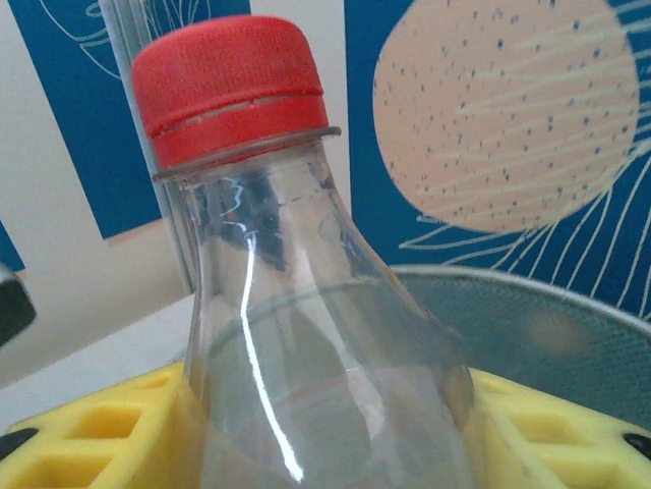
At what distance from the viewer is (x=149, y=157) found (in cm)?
63.4

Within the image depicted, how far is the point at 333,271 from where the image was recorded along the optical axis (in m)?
0.07

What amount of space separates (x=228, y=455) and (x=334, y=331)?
26 mm

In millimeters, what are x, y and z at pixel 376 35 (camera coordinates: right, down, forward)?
(38, -150, 285)

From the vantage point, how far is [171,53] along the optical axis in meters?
0.07

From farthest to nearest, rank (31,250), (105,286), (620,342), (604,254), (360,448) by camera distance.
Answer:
(105,286) > (31,250) > (604,254) > (620,342) > (360,448)

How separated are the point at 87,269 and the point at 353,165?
49.9 cm

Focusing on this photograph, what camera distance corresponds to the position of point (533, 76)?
0.22 metres

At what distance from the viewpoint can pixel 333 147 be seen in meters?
0.36

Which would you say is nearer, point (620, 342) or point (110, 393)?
point (110, 393)

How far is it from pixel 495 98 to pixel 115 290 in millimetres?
651

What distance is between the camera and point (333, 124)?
1.158 feet

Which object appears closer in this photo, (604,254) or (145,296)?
(604,254)

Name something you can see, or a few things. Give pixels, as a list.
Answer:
- clear red-capped bottle (264, 265)

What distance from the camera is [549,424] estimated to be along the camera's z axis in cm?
7.1

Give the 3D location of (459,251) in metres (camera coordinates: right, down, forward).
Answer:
(0.104, 0.005, 0.305)

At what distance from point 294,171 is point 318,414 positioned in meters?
0.04

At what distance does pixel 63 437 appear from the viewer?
6.3cm
